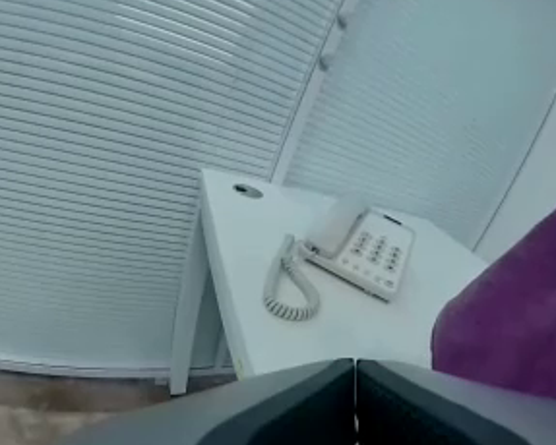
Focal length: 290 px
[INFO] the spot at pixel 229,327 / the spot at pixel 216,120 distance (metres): 0.491
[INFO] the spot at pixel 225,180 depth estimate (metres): 0.647
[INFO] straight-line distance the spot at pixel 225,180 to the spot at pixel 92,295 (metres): 0.511
